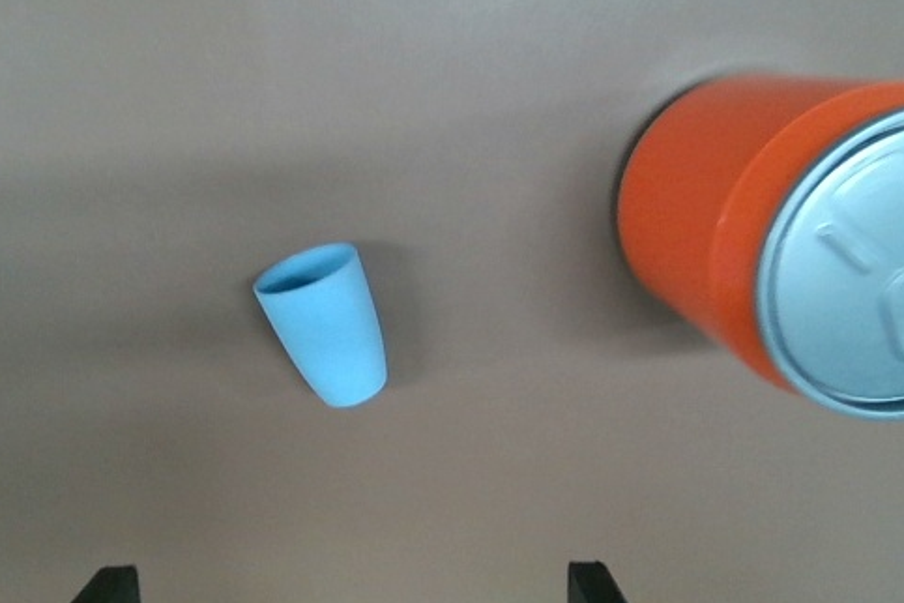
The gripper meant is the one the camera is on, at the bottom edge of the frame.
distance left right from fingers to the orange can? Answer in a sentence.
Answer: The sideways correction needed to align the end effector with the orange can is 0.211 m to the right.
0.41 m forward along the gripper axis — would that still leave it short of the orange can?
Answer: No
What is the up/down distance the TCP must travel in the tool frame to align with the orange can? Answer in a sentence.
Answer: The up/down move of the end effector in its own frame that lines it up with the orange can is 0.082 m up.
